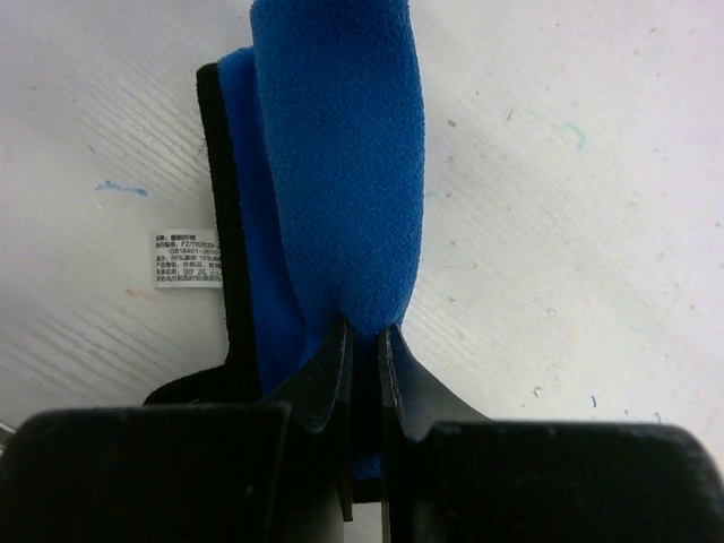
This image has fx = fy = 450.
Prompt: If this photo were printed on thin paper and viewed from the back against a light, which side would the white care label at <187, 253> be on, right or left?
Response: Right

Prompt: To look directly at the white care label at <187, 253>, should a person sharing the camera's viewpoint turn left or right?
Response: Left

